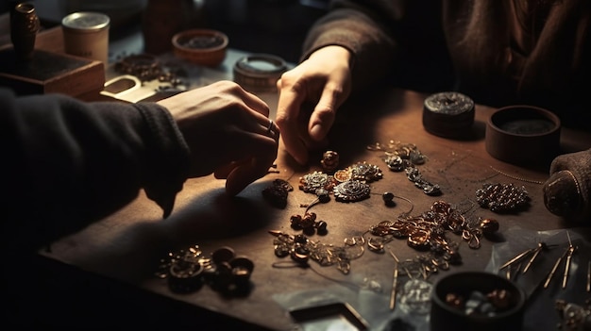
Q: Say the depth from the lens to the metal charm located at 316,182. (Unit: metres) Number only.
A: 1.458
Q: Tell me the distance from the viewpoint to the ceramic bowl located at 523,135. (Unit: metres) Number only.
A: 1.501
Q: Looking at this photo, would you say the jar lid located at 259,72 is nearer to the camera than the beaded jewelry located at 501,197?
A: No
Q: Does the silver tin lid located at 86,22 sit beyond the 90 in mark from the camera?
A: No
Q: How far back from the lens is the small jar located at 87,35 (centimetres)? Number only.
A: 170.4
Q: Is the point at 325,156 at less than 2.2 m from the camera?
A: Yes
